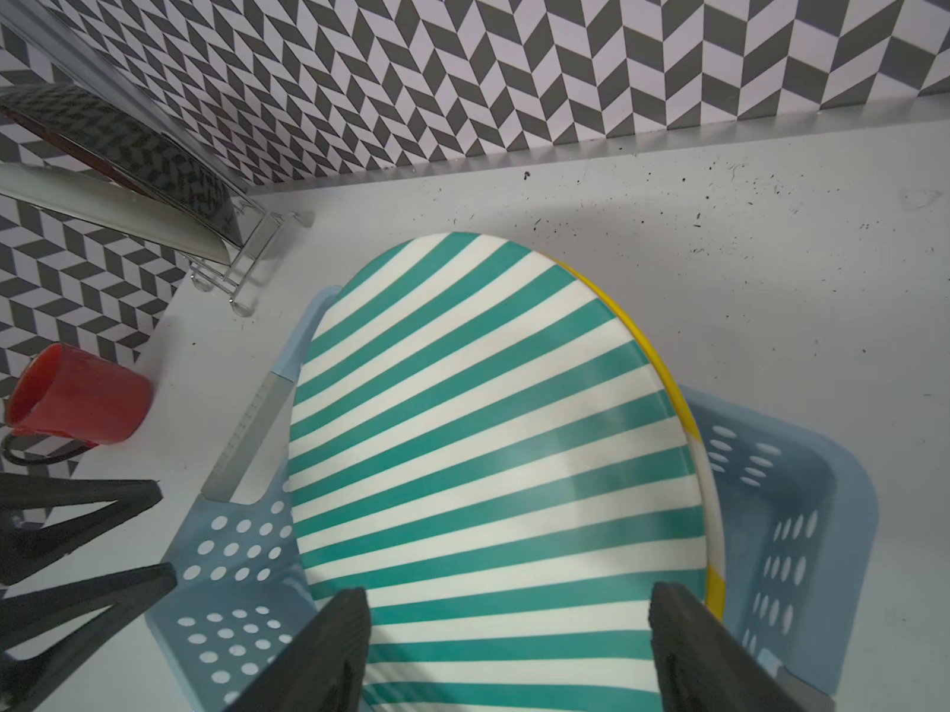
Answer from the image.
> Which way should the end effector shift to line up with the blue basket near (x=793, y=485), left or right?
To bring the tool in line with the blue basket near (x=793, y=485), nudge it right.
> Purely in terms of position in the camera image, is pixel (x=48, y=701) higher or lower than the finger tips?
Pixel (x=48, y=701) is lower in the camera image.
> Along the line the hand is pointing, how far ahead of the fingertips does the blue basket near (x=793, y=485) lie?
Moving straight along its axis, the tool tip reaches the level of the blue basket near (x=793, y=485) after 7.5 centimeters.
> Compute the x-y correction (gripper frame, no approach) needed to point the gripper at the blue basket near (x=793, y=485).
In gripper coordinates, pointing the fingers straight at the blue basket near (x=793, y=485) calls for a shift of 13.7 centimeters to the right and 3.5 centimeters down.
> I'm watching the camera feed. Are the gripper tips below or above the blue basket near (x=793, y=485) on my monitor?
The gripper tips appear below the blue basket near (x=793, y=485) in the shot.
